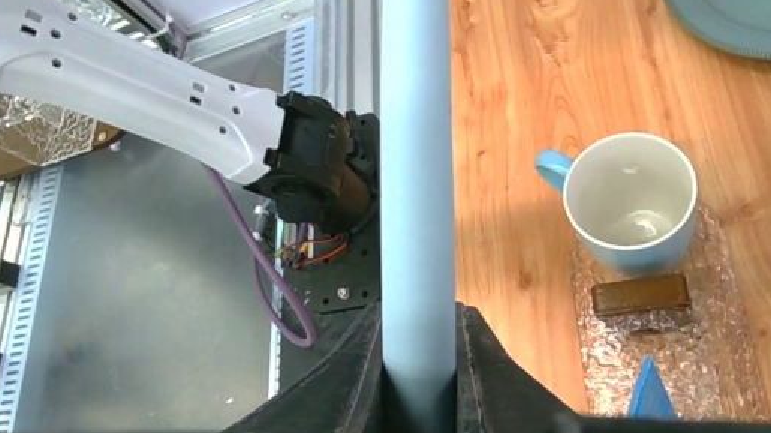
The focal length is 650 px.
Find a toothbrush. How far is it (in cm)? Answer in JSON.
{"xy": [413, 111], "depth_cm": 10.6}
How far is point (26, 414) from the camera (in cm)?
70.0
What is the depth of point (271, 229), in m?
0.65
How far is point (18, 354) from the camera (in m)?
0.74
